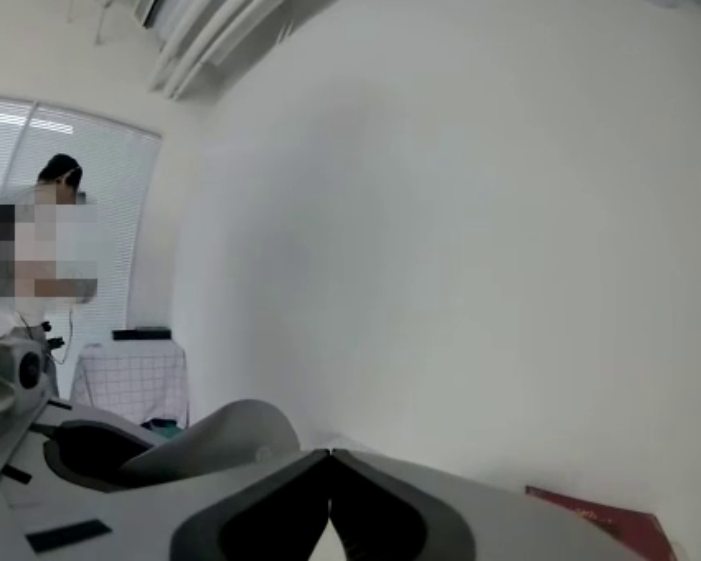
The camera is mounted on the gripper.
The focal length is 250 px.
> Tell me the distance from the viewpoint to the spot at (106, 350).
95 cm
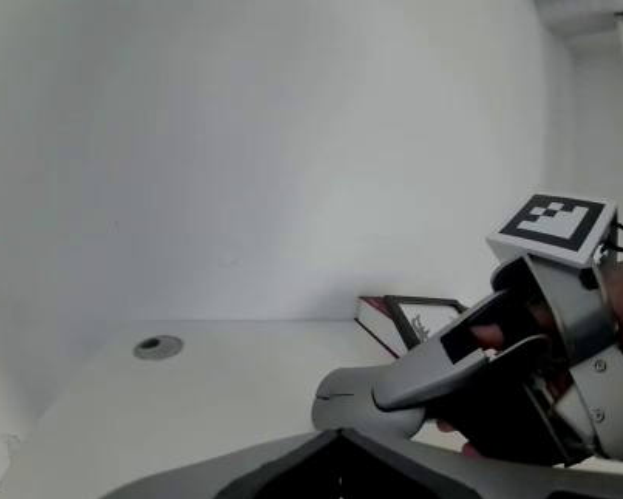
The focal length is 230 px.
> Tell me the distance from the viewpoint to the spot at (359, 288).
44 cm
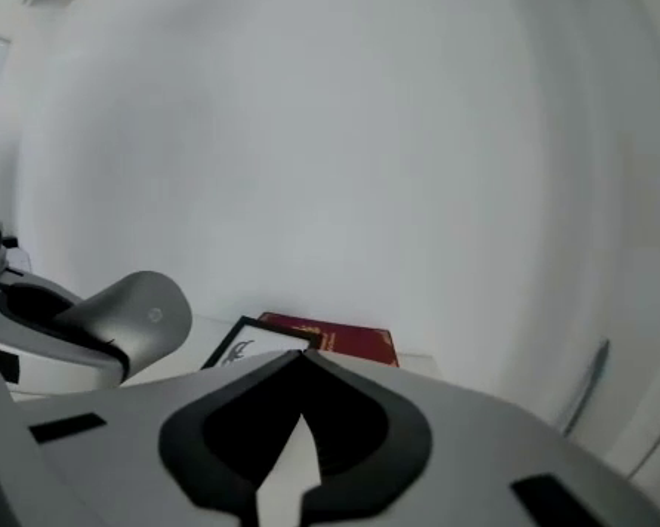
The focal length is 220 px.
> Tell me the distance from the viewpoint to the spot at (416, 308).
44 cm
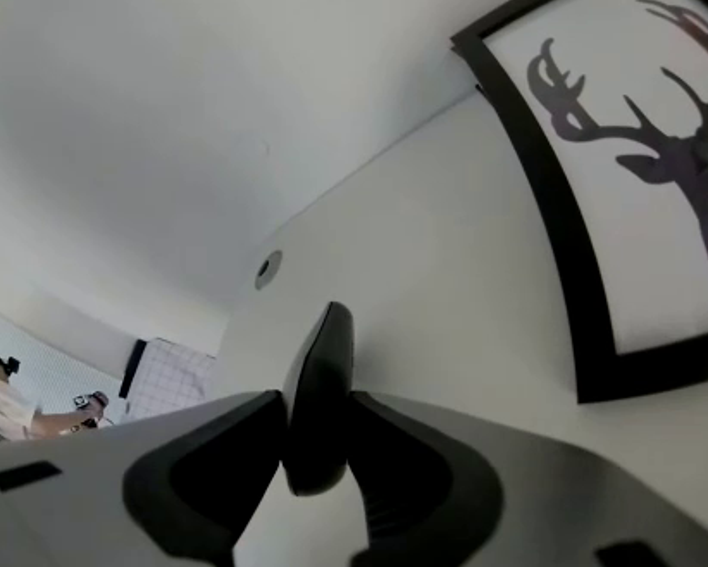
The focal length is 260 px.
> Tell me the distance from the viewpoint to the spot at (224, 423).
7 cm
